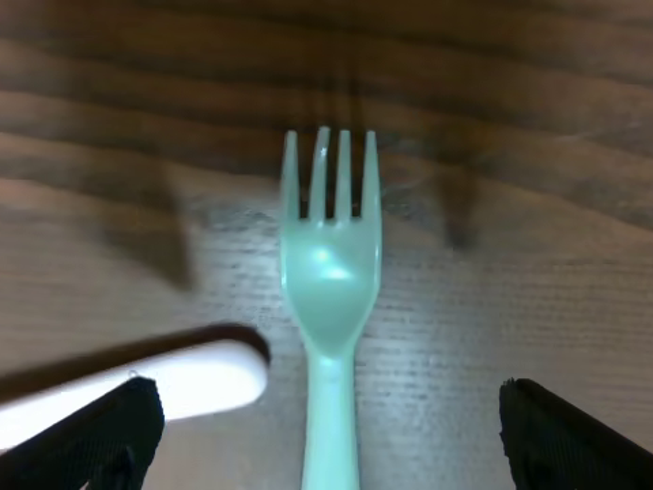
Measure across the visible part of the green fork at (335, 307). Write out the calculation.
True span ≈ 2.2 cm
Endpoints: (289, 307), (373, 307)
Span in the image = 373 − 289 = 84 px
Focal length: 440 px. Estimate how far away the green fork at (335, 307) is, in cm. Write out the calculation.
Distance from the camera = focal length × true span / span in the image = 440 × 2.2 / 84 = 11.5 cm
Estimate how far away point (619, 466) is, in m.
0.06
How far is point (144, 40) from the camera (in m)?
0.09
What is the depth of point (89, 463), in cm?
7.2
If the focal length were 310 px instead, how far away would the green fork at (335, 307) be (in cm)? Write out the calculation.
Distance from the camera = focal length × true span / span in the image = 310 × 2.2 / 84 = 8.1 cm
